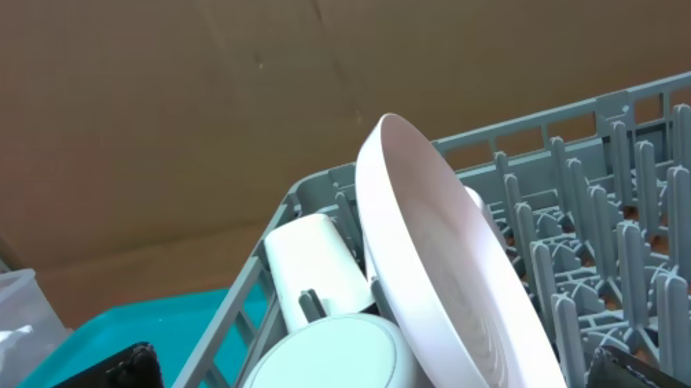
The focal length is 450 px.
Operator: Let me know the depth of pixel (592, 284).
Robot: approx. 33.2 cm
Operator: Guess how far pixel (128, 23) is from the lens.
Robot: approx. 62.8 cm
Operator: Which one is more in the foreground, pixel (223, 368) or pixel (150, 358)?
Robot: pixel (150, 358)
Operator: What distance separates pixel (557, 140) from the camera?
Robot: approx. 43.0 cm
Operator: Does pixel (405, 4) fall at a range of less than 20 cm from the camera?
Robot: nope
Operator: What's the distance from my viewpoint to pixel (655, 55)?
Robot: approx. 49.8 cm
